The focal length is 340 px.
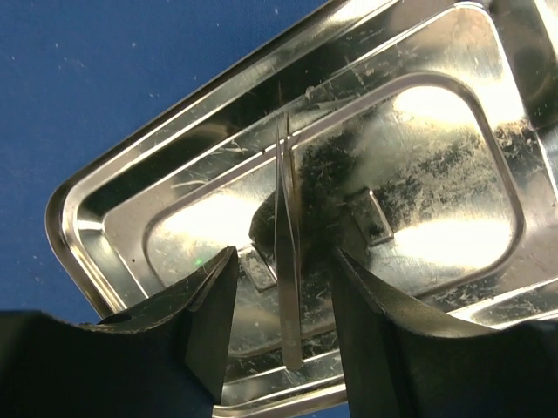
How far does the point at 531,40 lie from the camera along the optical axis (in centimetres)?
11.6

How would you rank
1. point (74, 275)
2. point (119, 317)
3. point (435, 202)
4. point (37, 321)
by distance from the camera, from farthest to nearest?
point (74, 275), point (435, 202), point (119, 317), point (37, 321)

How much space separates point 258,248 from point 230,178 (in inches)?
1.43

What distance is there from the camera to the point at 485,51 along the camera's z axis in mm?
120

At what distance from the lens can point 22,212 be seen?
0.19 meters

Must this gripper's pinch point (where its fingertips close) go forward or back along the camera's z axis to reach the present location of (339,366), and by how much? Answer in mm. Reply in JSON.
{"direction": "forward", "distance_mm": 30}

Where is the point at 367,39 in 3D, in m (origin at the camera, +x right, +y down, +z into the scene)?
(0.030, -0.065, 0.126)

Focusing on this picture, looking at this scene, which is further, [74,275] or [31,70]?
[74,275]

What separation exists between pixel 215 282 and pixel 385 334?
0.06 m

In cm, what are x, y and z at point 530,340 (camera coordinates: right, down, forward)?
(2.4, 1.2, 3.3)

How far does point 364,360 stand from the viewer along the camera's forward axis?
0.285 feet

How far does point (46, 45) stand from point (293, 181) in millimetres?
127

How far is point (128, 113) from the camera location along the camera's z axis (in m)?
0.16

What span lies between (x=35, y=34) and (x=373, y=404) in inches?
7.72

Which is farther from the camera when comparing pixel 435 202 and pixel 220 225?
pixel 220 225

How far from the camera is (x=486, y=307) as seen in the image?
15.4 cm

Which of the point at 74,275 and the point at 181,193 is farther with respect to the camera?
the point at 74,275

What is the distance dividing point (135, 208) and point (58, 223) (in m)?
0.05

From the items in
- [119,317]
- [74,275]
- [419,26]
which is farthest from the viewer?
[74,275]

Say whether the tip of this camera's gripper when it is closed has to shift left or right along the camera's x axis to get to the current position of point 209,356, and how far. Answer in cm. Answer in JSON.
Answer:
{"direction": "left", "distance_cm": 2.0}

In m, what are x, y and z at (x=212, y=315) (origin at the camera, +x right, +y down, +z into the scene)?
(-0.021, 0.030, 0.100)

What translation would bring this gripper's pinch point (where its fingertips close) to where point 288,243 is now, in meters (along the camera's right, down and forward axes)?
(0.002, -0.005, 0.008)

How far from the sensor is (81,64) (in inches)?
6.01

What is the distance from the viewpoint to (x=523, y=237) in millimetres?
140

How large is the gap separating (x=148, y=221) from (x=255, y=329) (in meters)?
0.08

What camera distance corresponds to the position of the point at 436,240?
0.485 feet

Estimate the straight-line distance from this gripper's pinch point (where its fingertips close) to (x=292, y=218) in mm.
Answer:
18
